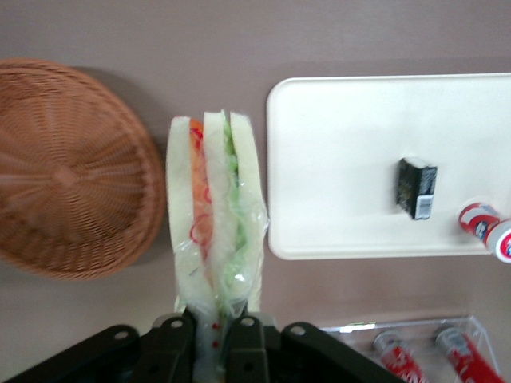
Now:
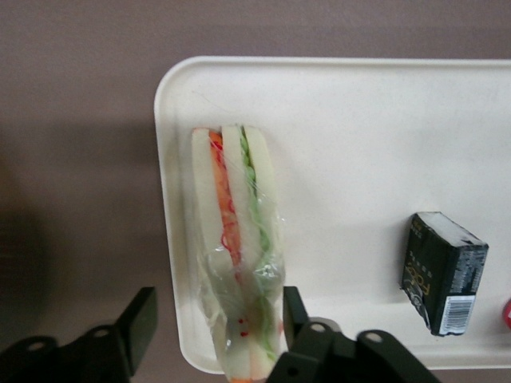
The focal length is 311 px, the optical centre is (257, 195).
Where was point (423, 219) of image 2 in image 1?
[406, 160]
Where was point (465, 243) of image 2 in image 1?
[425, 166]
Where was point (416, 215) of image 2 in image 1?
[402, 159]
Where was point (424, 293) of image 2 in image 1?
[407, 198]
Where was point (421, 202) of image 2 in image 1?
[406, 151]
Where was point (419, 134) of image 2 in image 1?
[402, 113]
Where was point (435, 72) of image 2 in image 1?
[409, 81]
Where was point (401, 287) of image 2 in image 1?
[397, 202]
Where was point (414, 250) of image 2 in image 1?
[402, 177]
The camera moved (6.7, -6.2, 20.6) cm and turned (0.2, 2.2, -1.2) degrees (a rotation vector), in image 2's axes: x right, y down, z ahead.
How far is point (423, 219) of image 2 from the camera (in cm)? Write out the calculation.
Match in image 1: (406, 160)
Lens distortion: small
Corrected for the turn = (406, 160) rotated by (-0.2, -2.2, 1.2) degrees = (392, 165)
Parallax in y = 165 - 219 = -54 px
Pixels from centre = 165 - 195 = -30 px
Depth = (focal length * move down - pixels from centre * move ahead) / parallax = (311 * (-6.2) - (-30) * 20.6) / (-54) = (-1928.2 - (-618)) / (-54) = -1310.2 / (-54) = 24.3 cm
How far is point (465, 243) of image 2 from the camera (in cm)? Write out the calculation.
Match in image 1: (425, 166)
Lens distortion: small
Corrected for the turn = (425, 166) rotated by (-0.2, -2.2, 1.2) degrees = (410, 171)
Parallax in y = 171 - 243 = -72 px
Pixels from centre = 171 - 195 = -24 px
Depth = (focal length * move down - pixels from centre * move ahead) / parallax = (311 * (-6.2) - (-24) * 20.6) / (-72) = (-1928.2 - (-494.4)) / (-72) = -1433.8 / (-72) = 19.9 cm
